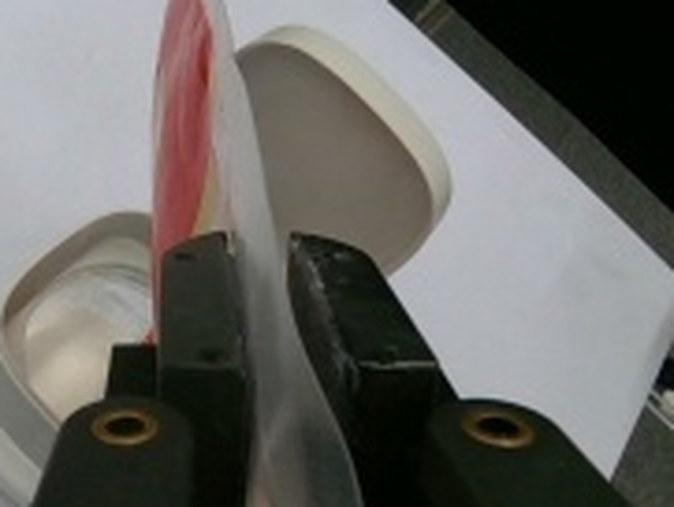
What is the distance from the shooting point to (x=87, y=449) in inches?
2.67

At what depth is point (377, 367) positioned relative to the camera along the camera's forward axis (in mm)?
82

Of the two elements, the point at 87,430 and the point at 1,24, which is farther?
the point at 1,24

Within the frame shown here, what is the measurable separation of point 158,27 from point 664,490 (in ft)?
4.140

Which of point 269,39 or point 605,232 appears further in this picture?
point 605,232

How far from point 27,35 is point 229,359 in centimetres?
34.2

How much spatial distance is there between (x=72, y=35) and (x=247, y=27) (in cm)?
10.0

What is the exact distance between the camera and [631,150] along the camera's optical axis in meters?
1.284

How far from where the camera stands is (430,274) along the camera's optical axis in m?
0.437

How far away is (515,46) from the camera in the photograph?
1.285 m

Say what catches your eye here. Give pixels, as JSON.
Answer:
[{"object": "white container", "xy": [31, 363]}, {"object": "pouch", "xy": [191, 106]}]

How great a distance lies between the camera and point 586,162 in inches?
59.81

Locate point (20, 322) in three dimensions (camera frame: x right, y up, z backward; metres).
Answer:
(-0.093, -0.020, -0.227)

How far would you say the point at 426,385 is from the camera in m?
0.084

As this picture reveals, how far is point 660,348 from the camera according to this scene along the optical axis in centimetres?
50.0

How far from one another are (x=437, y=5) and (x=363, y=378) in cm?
139.4

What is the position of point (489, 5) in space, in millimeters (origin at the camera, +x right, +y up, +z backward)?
(213, 358, -1253)

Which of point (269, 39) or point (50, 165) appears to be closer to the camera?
point (269, 39)
